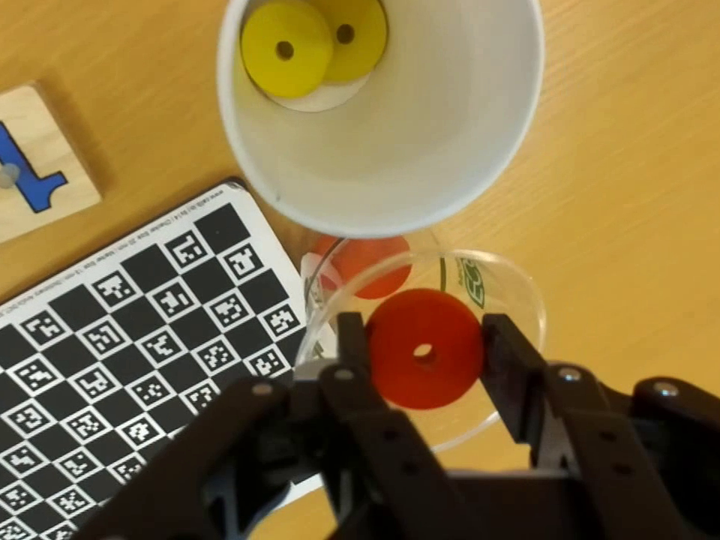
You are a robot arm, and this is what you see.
Depth reading at the surface at (211, 80) (inches)? Digits only. 9.2
Given the board at (68, 382) and the orange disc at (435, 326), return the one closer to the camera. orange disc
How far does the white cup at (427, 135) lie from the point of view of this shot (inches)? Digits only. 7.9
Is the surface at (642, 422) at less than 3 inches from the camera? no
Figure out the depth difference between the surface at (281, 244) and the closer surface at (407, 73)
(in inches) Digits only. 2.0
Tell which is farther away: the surface at (1, 490) or the surface at (617, 258). surface at (617, 258)
